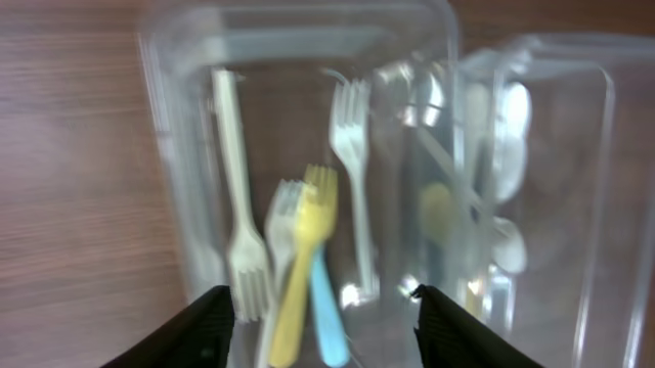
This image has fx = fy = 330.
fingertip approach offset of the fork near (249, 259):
12.3 cm
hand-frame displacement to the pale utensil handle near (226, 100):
left by 6.7 cm, up by 2.6 cm, forward by 15.1 cm
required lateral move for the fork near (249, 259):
left
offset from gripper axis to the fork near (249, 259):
left by 5.7 cm, down by 8.3 cm
